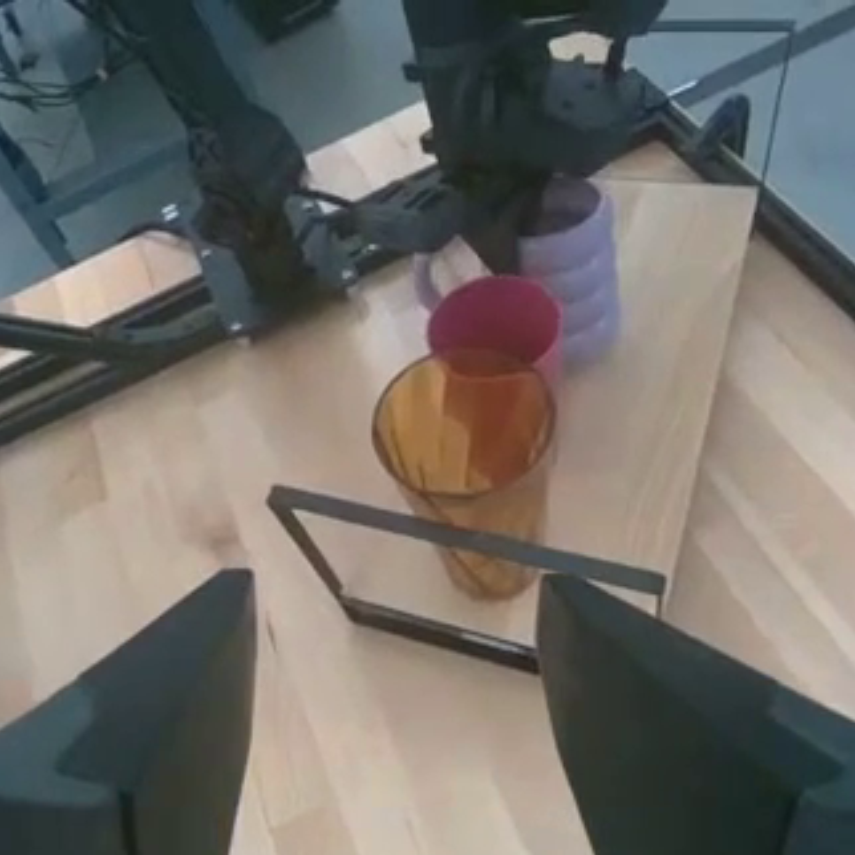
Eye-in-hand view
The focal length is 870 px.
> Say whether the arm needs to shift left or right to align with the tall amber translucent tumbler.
Hmm, right.
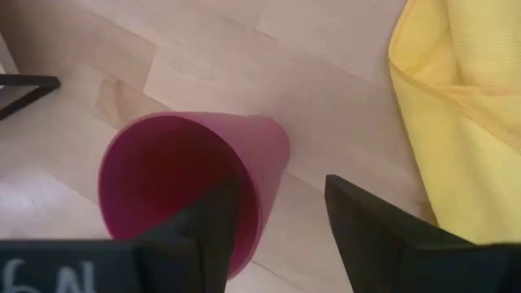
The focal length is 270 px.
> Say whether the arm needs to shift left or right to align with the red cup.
Hmm, left.
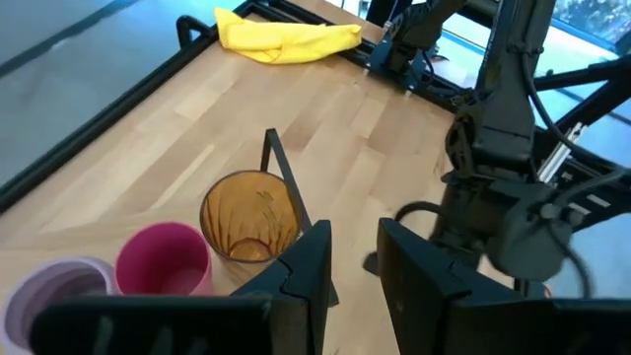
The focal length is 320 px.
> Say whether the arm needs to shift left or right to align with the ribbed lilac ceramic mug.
Hmm, left.
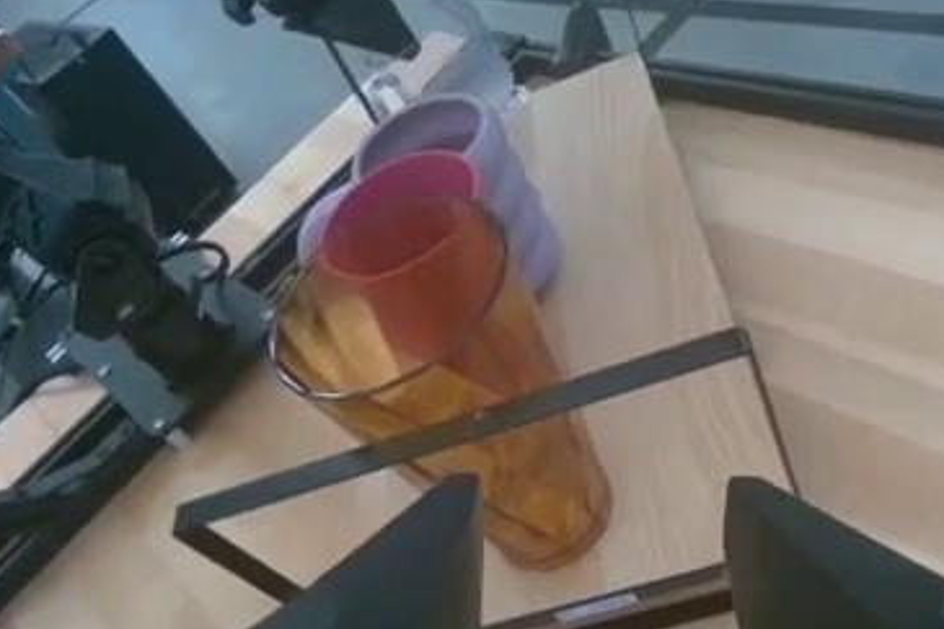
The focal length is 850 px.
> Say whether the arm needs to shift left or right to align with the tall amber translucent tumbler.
Hmm, left.
